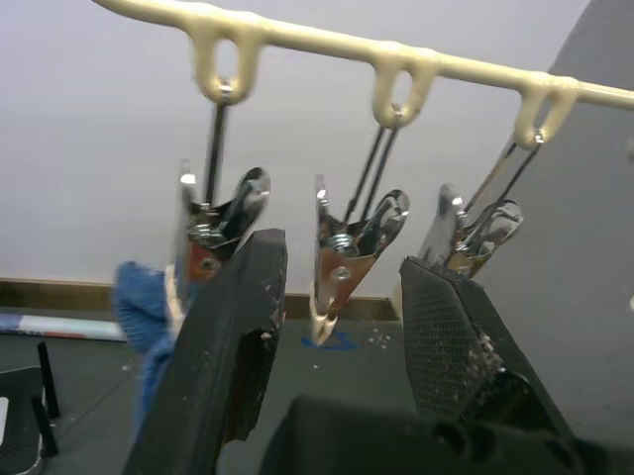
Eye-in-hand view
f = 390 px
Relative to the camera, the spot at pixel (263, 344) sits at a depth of 66 mm.
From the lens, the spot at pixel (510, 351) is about 66 mm away.
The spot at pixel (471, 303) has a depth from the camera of 76 mm.
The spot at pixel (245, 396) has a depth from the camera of 68 mm.
